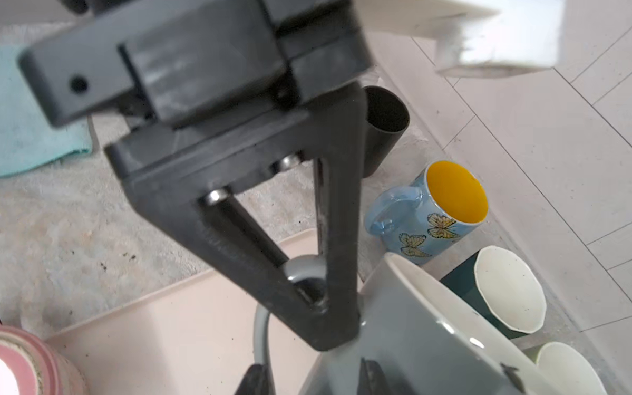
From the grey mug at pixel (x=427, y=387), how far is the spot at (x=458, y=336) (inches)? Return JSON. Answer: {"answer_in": 0.7}
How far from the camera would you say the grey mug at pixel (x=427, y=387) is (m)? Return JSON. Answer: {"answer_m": 0.104}
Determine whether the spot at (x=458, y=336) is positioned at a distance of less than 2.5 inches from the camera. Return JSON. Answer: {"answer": false}
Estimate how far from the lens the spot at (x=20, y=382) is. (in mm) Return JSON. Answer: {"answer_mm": 200}
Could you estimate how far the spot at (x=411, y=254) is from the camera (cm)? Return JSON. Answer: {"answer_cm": 45.2}
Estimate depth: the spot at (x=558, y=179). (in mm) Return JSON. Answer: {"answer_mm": 514}
